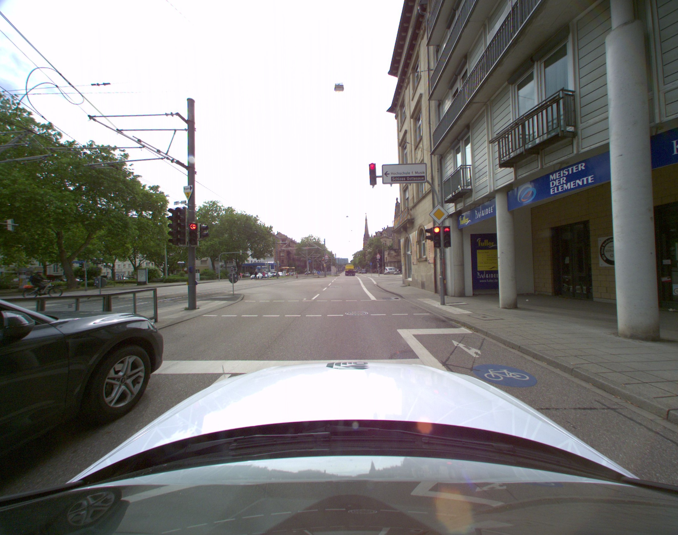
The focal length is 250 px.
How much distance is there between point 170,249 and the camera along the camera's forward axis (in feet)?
247

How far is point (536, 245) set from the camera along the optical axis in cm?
1190

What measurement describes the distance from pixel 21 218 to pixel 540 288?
1831 inches

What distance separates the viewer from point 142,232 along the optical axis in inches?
1373

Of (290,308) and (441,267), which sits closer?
(290,308)

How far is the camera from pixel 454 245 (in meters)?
12.1

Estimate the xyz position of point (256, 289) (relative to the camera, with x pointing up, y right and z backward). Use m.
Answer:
(-1.85, -6.95, -20.15)

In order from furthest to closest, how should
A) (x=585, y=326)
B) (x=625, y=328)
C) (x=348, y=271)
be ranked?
(x=348, y=271) > (x=585, y=326) > (x=625, y=328)

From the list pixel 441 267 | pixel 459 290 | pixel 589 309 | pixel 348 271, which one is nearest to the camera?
pixel 589 309

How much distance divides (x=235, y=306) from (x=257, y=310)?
1.84 meters

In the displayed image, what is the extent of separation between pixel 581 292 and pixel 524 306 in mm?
3745

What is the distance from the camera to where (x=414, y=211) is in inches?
680

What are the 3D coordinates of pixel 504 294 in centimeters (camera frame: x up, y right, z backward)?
(-93, 533, -842)

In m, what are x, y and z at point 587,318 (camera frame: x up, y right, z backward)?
(-1.29, 6.11, -6.36)

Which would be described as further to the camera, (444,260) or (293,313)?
(444,260)

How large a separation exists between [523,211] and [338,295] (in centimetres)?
1023

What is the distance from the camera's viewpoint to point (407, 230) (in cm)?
1955

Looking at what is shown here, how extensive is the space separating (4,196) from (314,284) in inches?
1097

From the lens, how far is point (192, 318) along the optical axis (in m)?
7.76

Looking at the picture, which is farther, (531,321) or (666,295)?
(666,295)

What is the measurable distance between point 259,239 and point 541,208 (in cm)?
7197

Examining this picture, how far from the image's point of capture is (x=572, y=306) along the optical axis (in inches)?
318

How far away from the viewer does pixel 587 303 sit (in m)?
8.51
